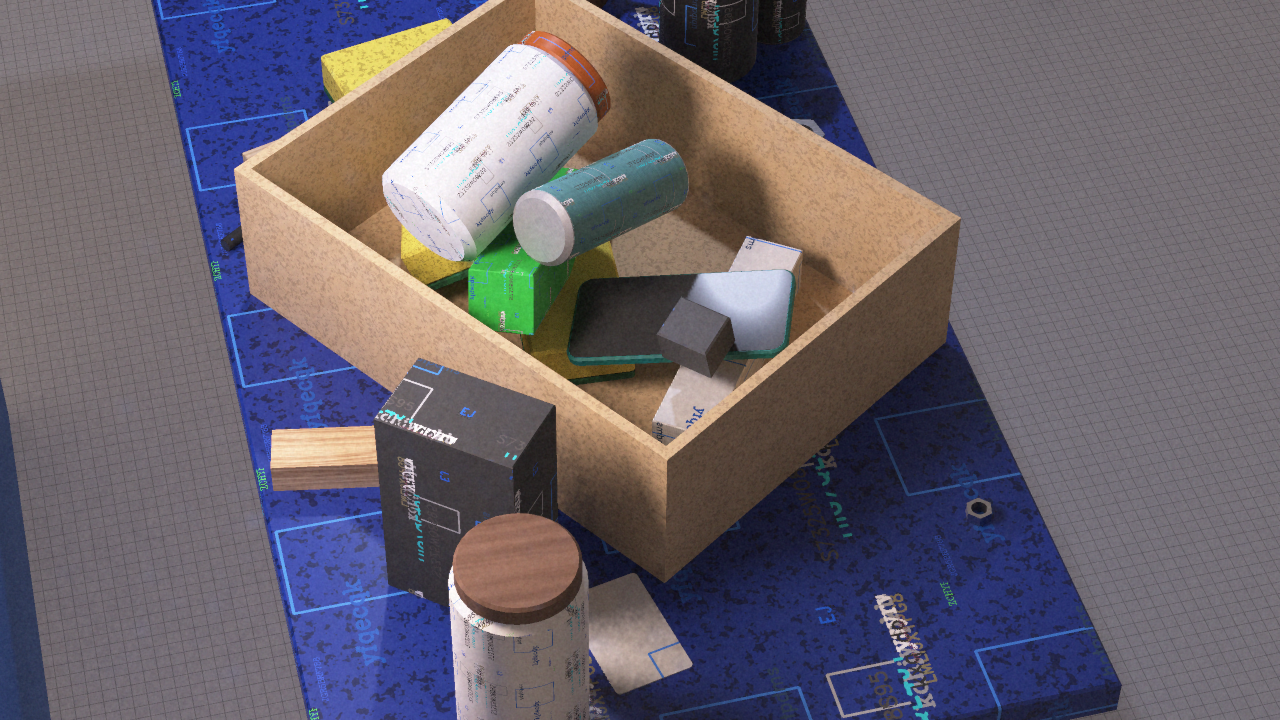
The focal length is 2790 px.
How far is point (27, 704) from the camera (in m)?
2.447
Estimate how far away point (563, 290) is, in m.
1.954
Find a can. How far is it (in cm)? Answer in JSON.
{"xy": [600, 201], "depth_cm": 186.6}
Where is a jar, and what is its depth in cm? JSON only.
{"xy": [496, 145], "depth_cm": 186.4}
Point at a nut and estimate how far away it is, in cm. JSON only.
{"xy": [980, 507], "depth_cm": 186.5}
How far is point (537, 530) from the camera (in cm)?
165.3
